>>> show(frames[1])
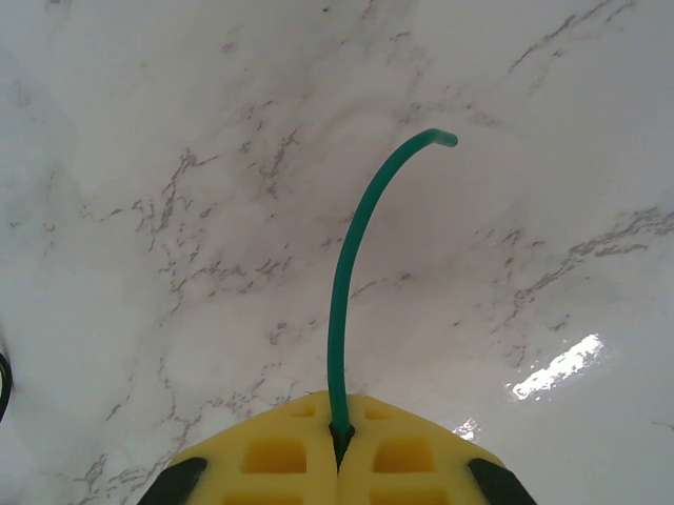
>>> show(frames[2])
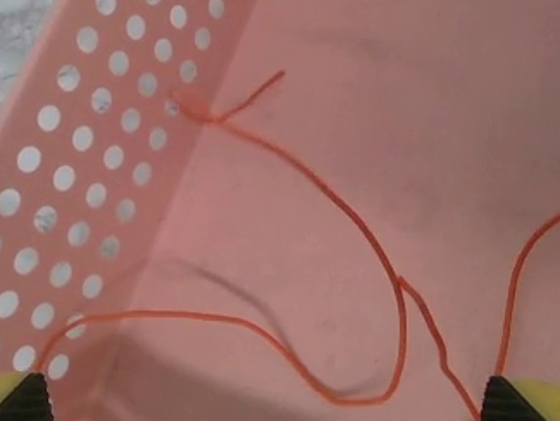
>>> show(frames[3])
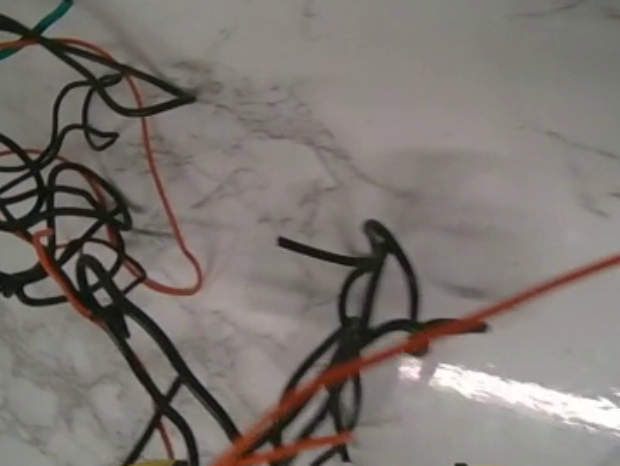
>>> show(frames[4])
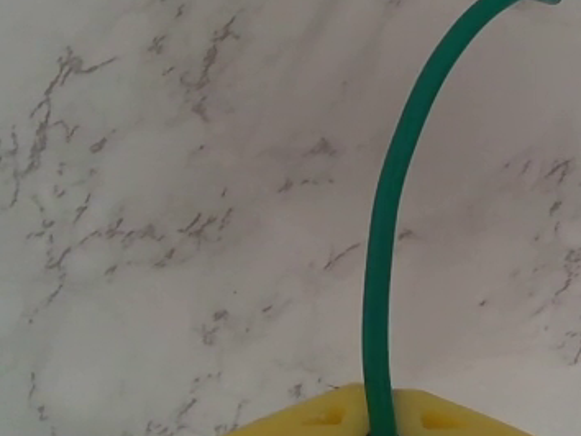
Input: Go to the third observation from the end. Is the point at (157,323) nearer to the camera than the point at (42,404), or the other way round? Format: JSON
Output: {"answer": "point at (42,404)"}
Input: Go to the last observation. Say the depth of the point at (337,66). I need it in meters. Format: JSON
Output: {"answer_m": 0.125}
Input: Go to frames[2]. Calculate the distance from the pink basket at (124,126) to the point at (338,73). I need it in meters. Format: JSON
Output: {"answer_m": 0.081}
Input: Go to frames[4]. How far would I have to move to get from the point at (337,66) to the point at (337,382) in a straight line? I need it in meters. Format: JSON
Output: {"answer_m": 0.064}
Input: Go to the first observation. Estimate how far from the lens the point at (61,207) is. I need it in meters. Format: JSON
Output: {"answer_m": 0.141}
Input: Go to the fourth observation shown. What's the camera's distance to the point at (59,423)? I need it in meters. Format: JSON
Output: {"answer_m": 0.151}
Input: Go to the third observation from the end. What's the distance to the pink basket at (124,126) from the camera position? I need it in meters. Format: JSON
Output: {"answer_m": 0.243}
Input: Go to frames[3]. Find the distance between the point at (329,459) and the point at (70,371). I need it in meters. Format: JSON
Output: {"answer_m": 0.131}
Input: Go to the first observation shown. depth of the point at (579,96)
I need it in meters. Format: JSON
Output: {"answer_m": 0.110}
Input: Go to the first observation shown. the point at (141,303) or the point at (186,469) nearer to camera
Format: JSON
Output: {"answer": "point at (186,469)"}
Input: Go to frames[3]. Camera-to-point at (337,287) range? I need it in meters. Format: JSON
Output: {"answer_m": 0.205}
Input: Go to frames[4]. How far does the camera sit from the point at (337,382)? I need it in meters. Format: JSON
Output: {"answer_m": 0.134}
